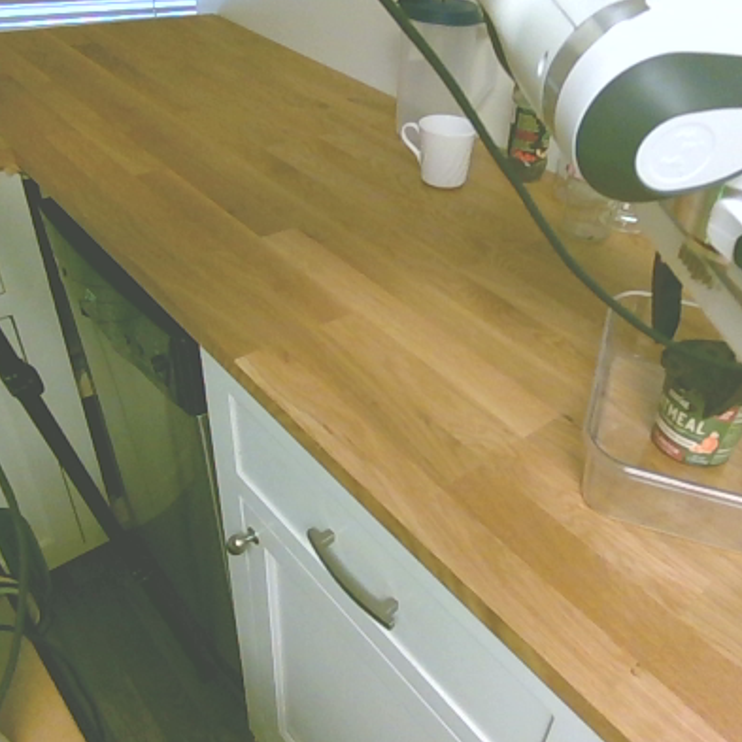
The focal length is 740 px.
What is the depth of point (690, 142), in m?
0.36
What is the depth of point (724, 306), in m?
0.50
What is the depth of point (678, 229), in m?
0.53
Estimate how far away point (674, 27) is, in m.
0.34
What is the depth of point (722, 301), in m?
0.50
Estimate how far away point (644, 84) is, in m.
0.34
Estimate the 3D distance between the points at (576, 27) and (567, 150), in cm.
5.9
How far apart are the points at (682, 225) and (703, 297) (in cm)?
5.3
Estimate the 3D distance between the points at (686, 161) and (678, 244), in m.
0.18
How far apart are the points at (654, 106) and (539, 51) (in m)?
0.09
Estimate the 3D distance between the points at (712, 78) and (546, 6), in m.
0.11
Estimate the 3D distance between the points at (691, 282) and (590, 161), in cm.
19.7
